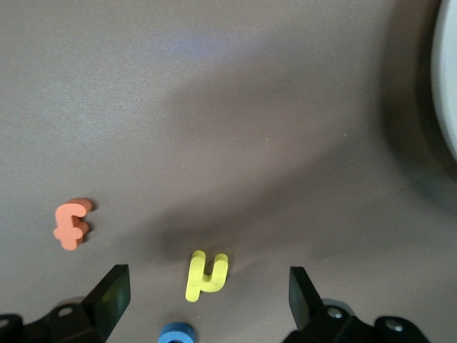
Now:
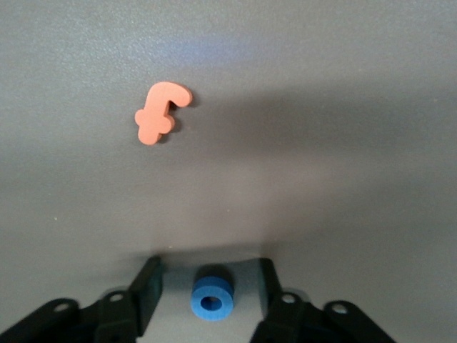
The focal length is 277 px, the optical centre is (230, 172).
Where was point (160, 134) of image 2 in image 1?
[77, 240]
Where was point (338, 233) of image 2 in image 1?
[247, 258]
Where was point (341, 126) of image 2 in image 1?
[207, 183]
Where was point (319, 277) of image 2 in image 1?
[251, 295]
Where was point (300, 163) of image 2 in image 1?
[191, 219]
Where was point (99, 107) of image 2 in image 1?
[30, 233]
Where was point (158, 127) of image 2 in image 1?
[74, 235]
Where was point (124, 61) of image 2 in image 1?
[33, 197]
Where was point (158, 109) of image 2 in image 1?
[68, 224]
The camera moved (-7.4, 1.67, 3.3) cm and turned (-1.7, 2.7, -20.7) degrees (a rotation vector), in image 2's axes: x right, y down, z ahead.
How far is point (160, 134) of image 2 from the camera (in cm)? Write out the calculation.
Match in image 1: (77, 240)
Lens distortion: small
Without the rotation = (77, 240) rotated by (1.7, -2.7, 20.7) degrees = (47, 171)
Parallax in x = 47 - 160 = -113 px
Pixels from centre = 47 - 230 = -183 px
Depth = (focal length * move right - pixels from centre * move ahead) / parallax = (277 * (-7.4) - (-183) * 3.3) / (-113) = (-2049.8 - (-603.9)) / (-113) = -1445.9 / (-113) = 12.8 cm
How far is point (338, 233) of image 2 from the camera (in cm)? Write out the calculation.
Match in image 1: (247, 258)
Lens distortion: small
Without the rotation = (247, 258) rotated by (1.7, -2.7, 20.7) degrees = (204, 247)
Parallax in x = 204 - 338 = -134 px
Pixels from centre = 204 - 230 = -26 px
Depth = (focal length * move right - pixels from centre * move ahead) / parallax = (277 * (-7.4) - (-26) * 3.3) / (-134) = (-2049.8 - (-85.8)) / (-134) = -1964 / (-134) = 14.7 cm
